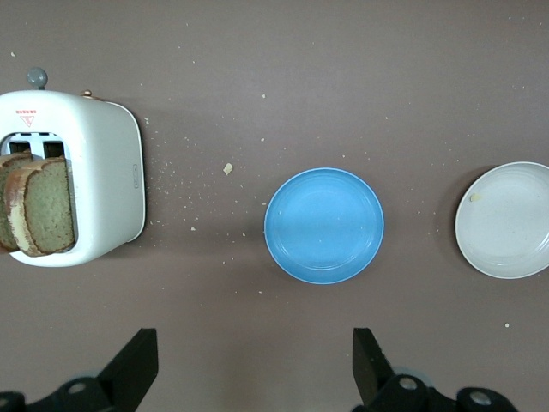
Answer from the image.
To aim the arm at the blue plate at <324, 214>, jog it 9.0 cm to the right and 1.9 cm up.
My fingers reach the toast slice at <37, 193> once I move 25.1 cm to the left, 6.3 cm up and 20.0 cm forward.
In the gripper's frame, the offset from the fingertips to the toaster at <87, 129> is 22.4 cm to the left, 13.9 cm up and 25.4 cm forward.
